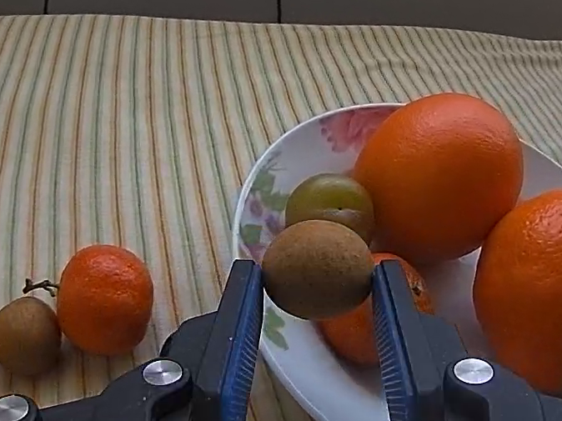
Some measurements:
For a product photo, which of the larger orange at column 441, row 167 or the kiwi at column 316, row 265 would need the bigger light tent? the larger orange
Pulling the larger orange at column 441, row 167 toward the side edge of the photo it's closest to: right or left? right
If the larger orange at column 441, row 167 slid into the kiwi, which way would the kiwi get knocked from the camera's view, right or left? left
Which of the larger orange at column 441, row 167 or the kiwi would be the wrong answer to 'which is smaller in real life?' the larger orange
If a portrait-mode effect kept the foreground crisp and blurred the background, which of the larger orange at column 441, row 167 or the kiwi would end up blurrier? the larger orange
